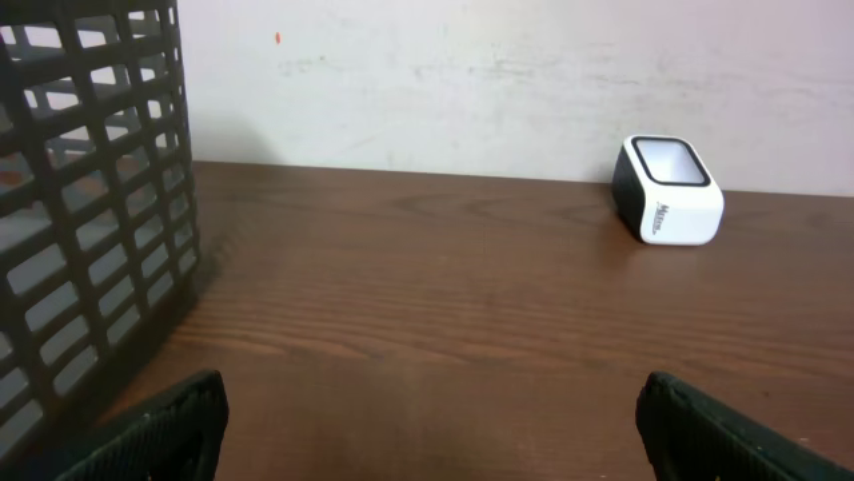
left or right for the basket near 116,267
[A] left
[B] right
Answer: [A] left
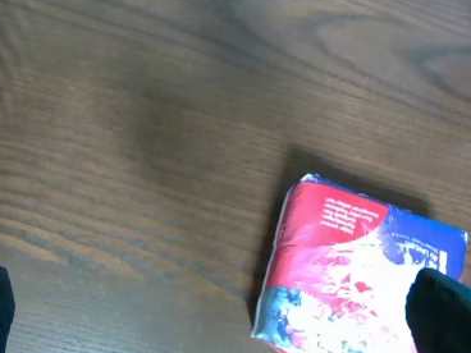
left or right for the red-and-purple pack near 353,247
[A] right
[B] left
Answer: [A] right
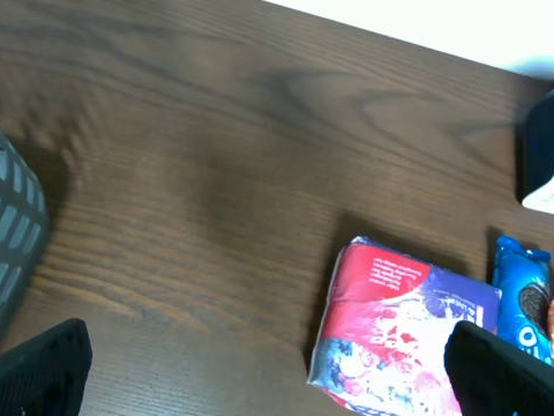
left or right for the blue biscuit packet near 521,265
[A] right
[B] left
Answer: [A] right
